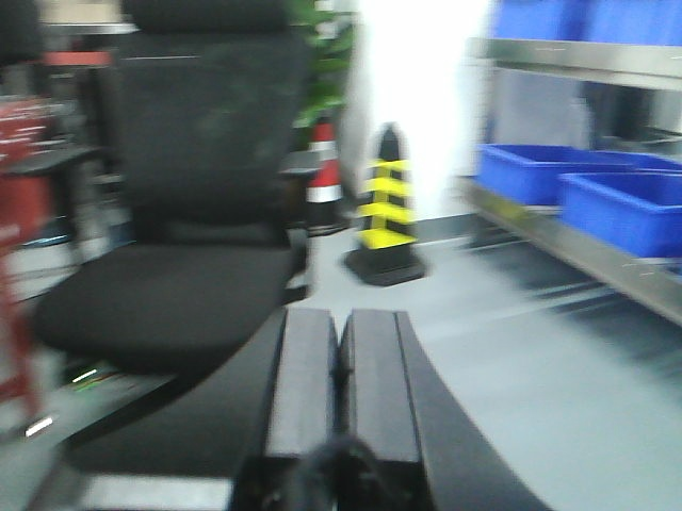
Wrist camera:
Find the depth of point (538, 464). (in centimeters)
121.7 centimeters
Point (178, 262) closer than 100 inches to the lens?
yes
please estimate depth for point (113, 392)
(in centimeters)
146.4 centimeters
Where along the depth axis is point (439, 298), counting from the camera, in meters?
1.953 meters
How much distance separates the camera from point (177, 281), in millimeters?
1133 millimeters
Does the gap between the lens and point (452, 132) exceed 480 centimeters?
no
